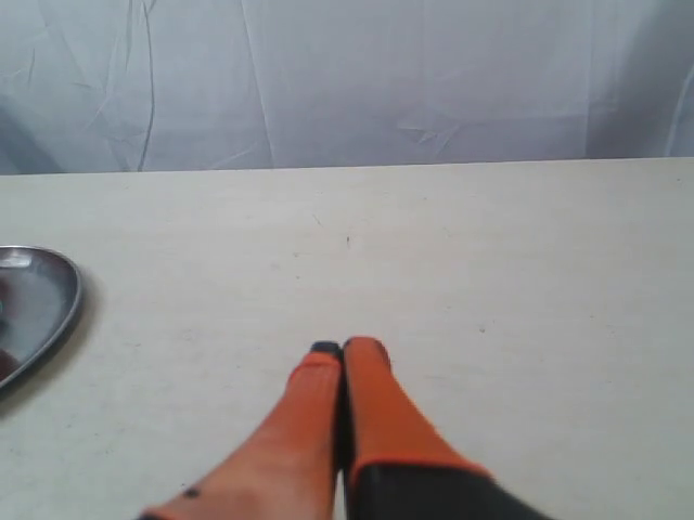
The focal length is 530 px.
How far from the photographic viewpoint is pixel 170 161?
0.918 m

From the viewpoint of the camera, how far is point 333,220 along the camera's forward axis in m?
0.603

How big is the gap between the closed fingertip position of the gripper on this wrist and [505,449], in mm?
272

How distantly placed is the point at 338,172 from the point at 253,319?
0.290 meters

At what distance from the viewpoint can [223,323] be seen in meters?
0.470

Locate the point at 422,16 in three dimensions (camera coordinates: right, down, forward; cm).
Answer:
(10.4, -30.0, 73.2)

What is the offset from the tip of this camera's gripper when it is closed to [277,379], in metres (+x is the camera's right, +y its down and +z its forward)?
(-0.052, 0.078, 0.292)

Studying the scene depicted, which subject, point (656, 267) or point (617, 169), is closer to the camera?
point (656, 267)

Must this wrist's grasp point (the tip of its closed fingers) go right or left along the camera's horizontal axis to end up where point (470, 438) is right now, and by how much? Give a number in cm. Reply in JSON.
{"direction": "right", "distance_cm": 8.3}

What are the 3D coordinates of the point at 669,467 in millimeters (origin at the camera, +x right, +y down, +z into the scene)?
(198, 141, 329)

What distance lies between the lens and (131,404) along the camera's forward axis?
40.4 centimetres

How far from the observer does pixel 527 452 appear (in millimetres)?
346

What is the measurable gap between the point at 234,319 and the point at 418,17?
494 mm

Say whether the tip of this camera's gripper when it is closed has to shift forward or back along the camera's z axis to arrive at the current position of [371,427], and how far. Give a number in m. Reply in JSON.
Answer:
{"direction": "back", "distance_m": 0.039}

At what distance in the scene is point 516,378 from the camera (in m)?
0.395

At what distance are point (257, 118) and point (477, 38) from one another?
1.149 ft

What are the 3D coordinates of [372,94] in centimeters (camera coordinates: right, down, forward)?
(4.0, -21.4, 80.3)

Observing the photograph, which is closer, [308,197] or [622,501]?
[622,501]

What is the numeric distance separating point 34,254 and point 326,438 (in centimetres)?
58.0

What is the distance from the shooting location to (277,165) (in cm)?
89.2

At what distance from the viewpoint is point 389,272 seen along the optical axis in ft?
1.685

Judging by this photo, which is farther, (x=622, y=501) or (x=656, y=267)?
(x=656, y=267)

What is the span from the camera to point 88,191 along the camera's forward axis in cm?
71.8

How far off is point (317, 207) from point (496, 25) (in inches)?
14.12

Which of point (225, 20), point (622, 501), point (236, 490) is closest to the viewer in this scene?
point (236, 490)

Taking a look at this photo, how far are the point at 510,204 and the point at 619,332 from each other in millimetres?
209

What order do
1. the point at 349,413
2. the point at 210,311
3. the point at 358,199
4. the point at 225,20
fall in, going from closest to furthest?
1. the point at 349,413
2. the point at 210,311
3. the point at 358,199
4. the point at 225,20
